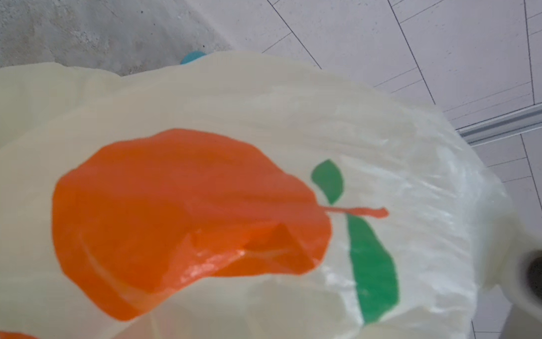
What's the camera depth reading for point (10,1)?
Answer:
9.8 inches
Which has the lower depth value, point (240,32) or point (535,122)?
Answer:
Point (240,32)
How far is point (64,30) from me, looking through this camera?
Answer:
11.3 inches
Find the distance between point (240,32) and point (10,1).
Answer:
14.7 inches
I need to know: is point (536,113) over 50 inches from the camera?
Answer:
No
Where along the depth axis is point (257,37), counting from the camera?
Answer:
23.4 inches
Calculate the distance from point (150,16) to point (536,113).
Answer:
32.0 inches
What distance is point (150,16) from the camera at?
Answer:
15.9 inches
